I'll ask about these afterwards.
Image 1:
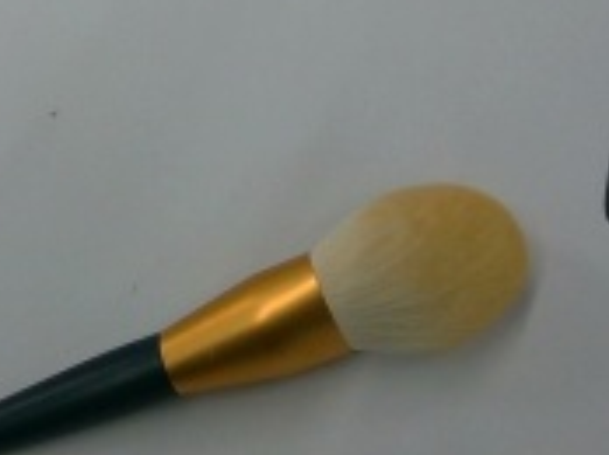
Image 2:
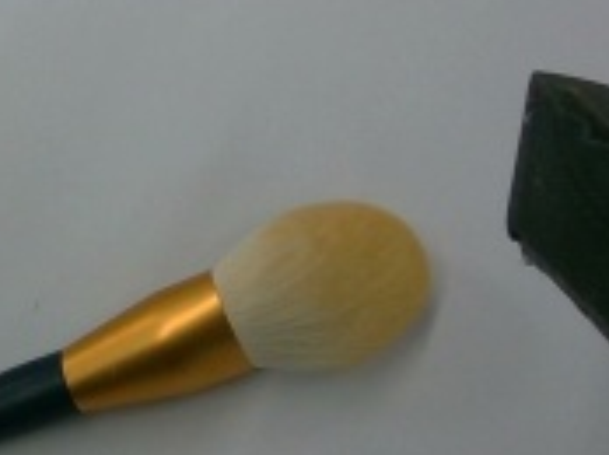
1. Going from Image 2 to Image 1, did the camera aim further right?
no
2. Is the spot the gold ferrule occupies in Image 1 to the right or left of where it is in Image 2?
right
